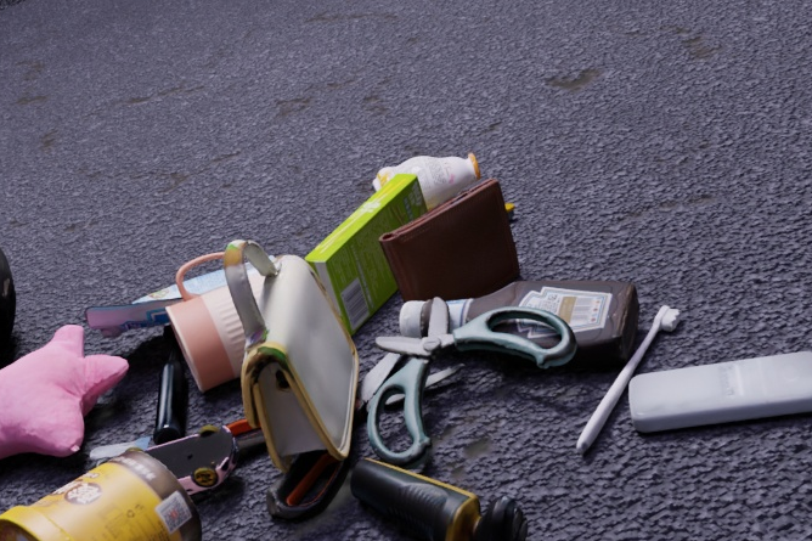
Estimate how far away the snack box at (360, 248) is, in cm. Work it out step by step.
Edge pixels: (414, 174), (351, 332)
True size parallel to the image plane ≈ 16.1 cm
Apparent size = sqrt((414 - 351)^2 + (332 - 174)^2) = 170 px
Focal length ≈ 1120 px
Depth = focal length * true size / apparent size = 1120 * 16.1 / 170 = 106.1 cm
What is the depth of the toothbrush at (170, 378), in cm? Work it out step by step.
Edge pixels: (171, 327), (157, 444)
True size parallel to the image plane ≈ 11.0 cm
Apparent size = sqrt((171 - 157)^2 + (444 - 327)^2) = 118 px
Depth = focal length * true size / apparent size = 1120 * 11.0 / 118 = 104.4 cm
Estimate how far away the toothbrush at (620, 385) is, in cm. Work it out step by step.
Edge pixels: (674, 308), (579, 454)
True size parallel to the image plane ≈ 13.4 cm
Apparent size = sqrt((674 - 579)^2 + (454 - 308)^2) = 174 px
Depth = focal length * true size / apparent size = 1120 * 13.4 / 174 = 86.3 cm
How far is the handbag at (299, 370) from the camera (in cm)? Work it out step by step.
Edge pixels: (250, 240), (282, 472)
True size parallel to the image plane ≈ 18.1 cm
Apparent size = sqrt((282 - 250)^2 + (472 - 240)^2) = 234 px
Depth = focal length * true size / apparent size = 1120 * 18.1 / 234 = 86.6 cm
